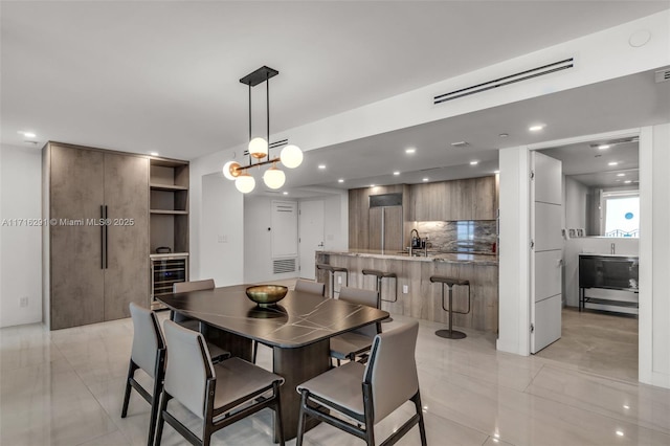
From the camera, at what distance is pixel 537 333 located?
382 cm

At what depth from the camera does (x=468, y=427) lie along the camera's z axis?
2.35 m

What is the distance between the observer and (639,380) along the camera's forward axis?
10.0 ft

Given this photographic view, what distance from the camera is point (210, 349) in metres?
2.59

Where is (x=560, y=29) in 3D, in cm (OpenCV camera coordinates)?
(134, -115, 206)

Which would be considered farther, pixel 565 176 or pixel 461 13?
pixel 565 176

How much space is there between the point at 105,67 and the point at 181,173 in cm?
360

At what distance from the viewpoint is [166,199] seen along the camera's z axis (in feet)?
20.0

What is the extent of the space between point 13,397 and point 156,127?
281 cm

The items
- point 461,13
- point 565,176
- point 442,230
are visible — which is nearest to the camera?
point 461,13

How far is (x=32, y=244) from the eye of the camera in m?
4.97

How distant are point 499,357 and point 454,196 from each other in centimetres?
382

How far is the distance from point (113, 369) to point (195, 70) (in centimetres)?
287

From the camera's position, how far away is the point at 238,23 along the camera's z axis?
6.59 feet

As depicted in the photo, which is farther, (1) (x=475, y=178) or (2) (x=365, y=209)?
(2) (x=365, y=209)

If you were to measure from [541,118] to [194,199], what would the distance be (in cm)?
492

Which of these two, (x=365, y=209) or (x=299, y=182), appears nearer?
(x=299, y=182)

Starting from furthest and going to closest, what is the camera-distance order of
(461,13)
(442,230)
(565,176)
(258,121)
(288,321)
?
(442,230) > (565,176) > (258,121) > (288,321) > (461,13)

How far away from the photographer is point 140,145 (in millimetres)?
4793

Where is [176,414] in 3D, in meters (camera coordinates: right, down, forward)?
(-1.17, 1.41, 2.55)

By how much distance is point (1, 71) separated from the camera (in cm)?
259

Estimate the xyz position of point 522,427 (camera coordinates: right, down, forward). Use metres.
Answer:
(1.28, 1.39, 2.36)

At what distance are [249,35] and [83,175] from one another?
4059 millimetres
